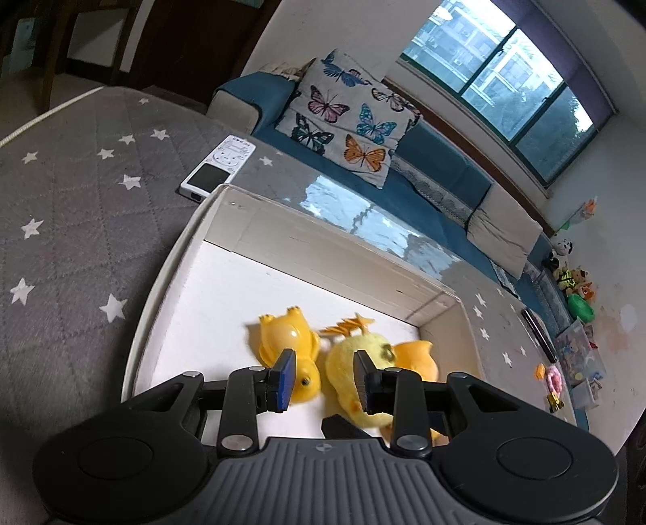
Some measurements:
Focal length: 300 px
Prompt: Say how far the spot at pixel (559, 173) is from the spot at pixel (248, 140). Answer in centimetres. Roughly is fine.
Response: 322

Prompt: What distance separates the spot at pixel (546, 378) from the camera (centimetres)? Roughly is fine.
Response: 49

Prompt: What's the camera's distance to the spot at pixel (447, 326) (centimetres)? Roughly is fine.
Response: 32

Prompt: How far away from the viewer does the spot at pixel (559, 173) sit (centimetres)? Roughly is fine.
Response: 221

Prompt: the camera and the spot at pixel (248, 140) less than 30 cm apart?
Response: Nope

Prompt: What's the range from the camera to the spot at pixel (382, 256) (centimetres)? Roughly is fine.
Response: 27

